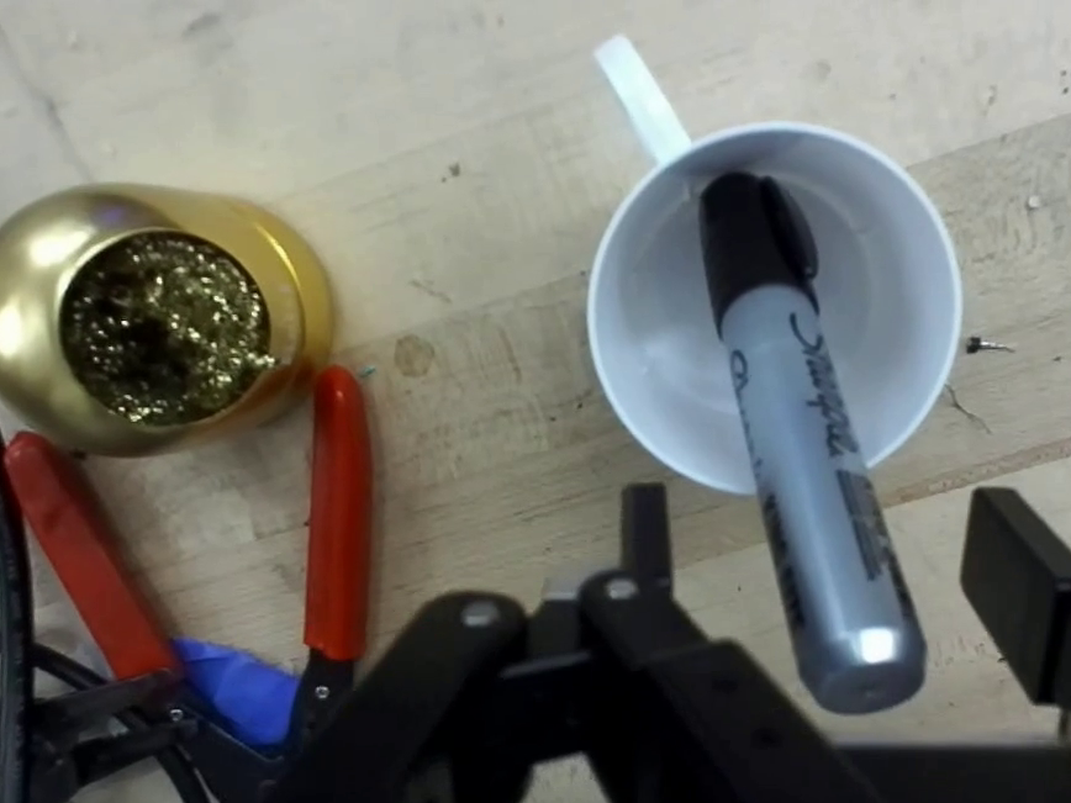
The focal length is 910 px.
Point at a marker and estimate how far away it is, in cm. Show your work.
Location: (812, 408)
Edges: (748, 458), (851, 428)
Size in the image = √((851 - 748)² + (458 - 428)²) = 107 px
Actual size ≈ 2.0 cm
Distance = focal length · actual size / size in the image = 910 · 2.0 / 107 = 17.0 cm
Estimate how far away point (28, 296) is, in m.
0.20
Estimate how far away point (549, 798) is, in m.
0.30
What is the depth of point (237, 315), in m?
0.22
